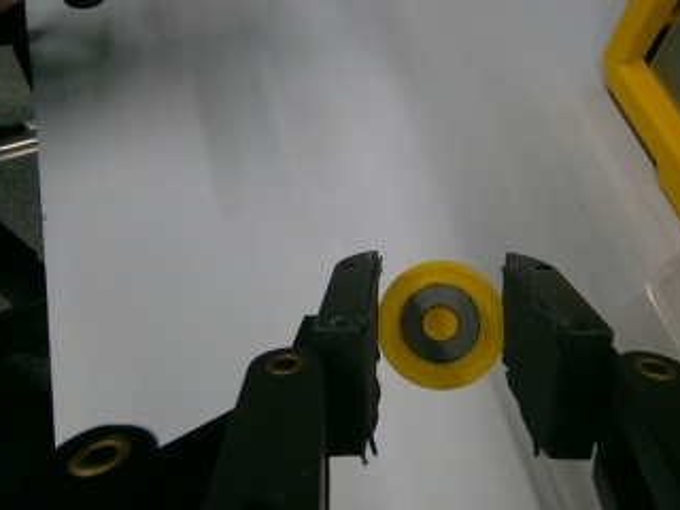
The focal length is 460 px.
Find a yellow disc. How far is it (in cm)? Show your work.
Position in the image: (440, 273)
Edge pixels: (440, 262), (440, 387)
Apparent size = 387 - 262 = 125 px
Real size ~ 2.3 cm
Depth = focal length * real size / apparent size = 460 * 2.3 / 125 = 8.5 cm
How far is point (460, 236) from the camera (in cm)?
24.6
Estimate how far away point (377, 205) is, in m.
0.255
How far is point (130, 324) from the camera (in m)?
0.235
